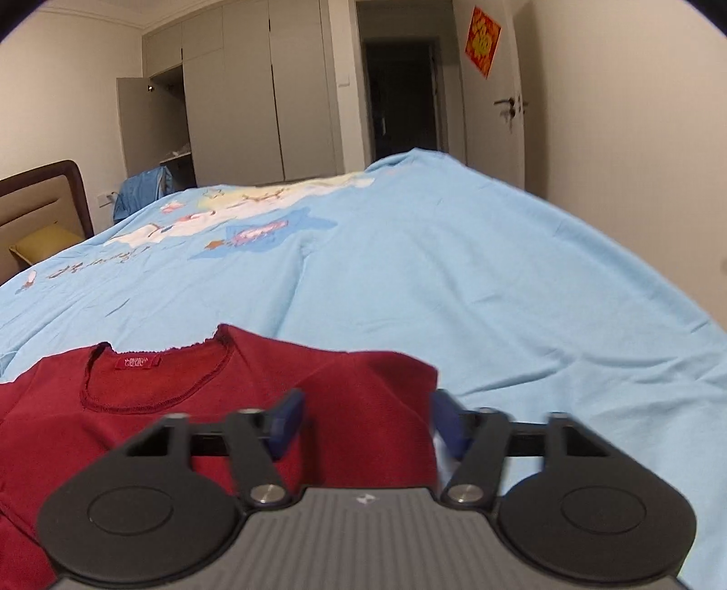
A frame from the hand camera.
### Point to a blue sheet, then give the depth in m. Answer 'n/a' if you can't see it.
(x=500, y=282), 0.303 metres

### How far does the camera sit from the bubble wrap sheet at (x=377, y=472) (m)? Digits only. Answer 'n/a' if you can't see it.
n/a

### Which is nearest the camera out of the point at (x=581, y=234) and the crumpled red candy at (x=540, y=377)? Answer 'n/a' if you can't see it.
n/a

